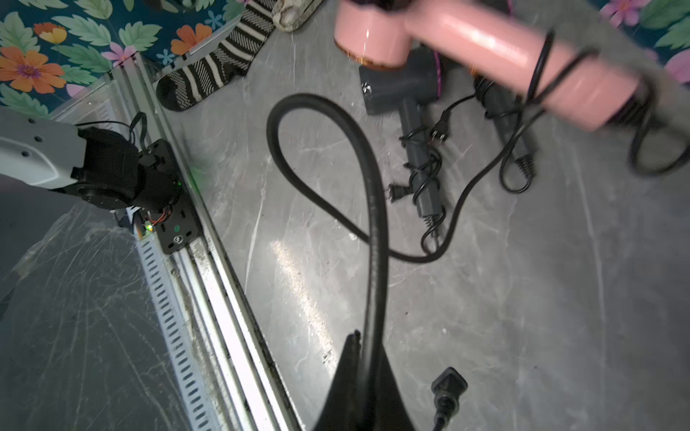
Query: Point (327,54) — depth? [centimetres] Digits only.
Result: 45.2
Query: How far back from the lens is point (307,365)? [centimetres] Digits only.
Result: 35.0
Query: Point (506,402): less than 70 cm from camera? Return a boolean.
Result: True
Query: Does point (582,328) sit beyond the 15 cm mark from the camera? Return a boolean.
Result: True
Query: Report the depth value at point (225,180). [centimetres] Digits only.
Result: 43.3
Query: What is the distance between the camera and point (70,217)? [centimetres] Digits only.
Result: 46.8
